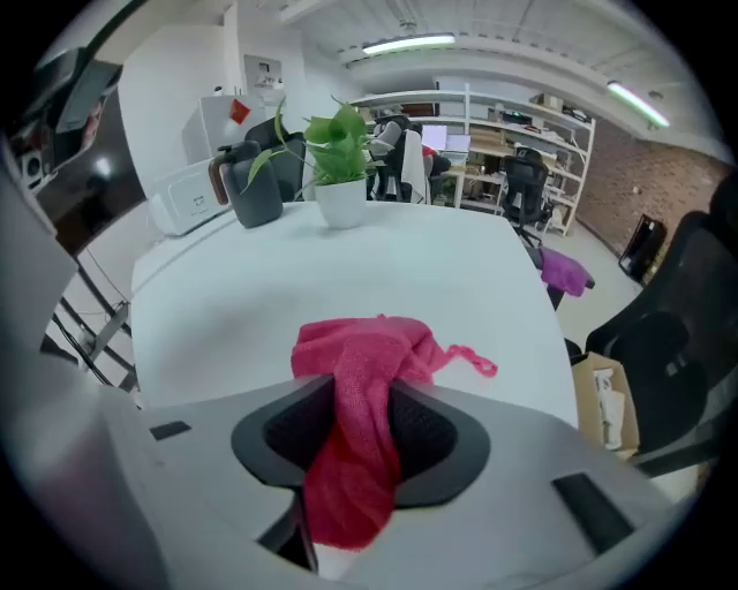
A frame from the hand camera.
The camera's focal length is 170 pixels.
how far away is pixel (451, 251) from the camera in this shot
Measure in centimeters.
23.1 cm
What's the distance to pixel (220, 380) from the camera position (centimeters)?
11.8 cm
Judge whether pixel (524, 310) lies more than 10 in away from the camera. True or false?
false
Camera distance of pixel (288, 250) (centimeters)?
28.1 cm
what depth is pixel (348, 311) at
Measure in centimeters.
16.6 cm
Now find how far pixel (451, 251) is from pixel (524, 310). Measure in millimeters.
125 mm
